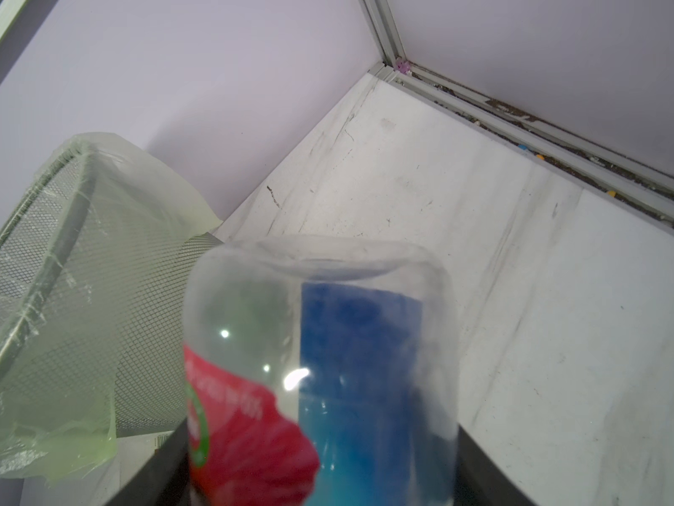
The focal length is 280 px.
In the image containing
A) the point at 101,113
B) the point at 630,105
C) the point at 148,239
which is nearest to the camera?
the point at 148,239

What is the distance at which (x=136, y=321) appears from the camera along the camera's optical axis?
0.207m

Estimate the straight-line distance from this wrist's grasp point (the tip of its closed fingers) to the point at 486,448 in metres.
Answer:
0.238

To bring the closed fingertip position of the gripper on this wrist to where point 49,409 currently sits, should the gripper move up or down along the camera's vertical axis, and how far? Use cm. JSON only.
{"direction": "down", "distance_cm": 4.5}

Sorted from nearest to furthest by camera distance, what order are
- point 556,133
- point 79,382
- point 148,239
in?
point 79,382
point 148,239
point 556,133

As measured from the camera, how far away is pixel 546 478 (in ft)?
0.778

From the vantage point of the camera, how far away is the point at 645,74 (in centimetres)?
25.9

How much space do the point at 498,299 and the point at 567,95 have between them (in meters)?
0.231

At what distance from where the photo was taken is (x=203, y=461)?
0.196 ft

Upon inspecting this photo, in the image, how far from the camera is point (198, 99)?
45.7 cm

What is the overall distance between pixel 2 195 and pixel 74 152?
296mm

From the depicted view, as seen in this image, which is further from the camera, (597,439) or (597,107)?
(597,107)

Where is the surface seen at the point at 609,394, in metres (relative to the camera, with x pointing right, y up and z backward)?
(0.208, -0.102, -0.239)

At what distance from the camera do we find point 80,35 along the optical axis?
345mm

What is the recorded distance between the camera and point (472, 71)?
43.5cm

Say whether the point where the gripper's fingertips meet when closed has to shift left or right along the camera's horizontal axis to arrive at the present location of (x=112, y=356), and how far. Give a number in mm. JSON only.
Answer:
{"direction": "left", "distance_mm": 156}

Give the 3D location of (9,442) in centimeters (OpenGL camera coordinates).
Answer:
(-20.2, -10.9, -16.1)

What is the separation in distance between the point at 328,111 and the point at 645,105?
450 mm

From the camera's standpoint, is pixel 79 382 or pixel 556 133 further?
pixel 556 133

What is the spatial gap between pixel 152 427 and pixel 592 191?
477 mm

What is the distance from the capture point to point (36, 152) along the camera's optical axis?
393 mm

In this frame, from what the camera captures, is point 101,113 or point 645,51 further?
point 101,113

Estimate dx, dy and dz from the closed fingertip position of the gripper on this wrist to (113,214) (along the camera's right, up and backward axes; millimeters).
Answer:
(-155, 74, -96)

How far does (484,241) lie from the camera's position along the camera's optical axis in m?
0.323

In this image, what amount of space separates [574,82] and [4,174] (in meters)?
0.760

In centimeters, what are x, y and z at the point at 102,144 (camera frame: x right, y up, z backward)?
(-20.0, 8.6, -22.3)

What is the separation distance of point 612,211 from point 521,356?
0.496ft
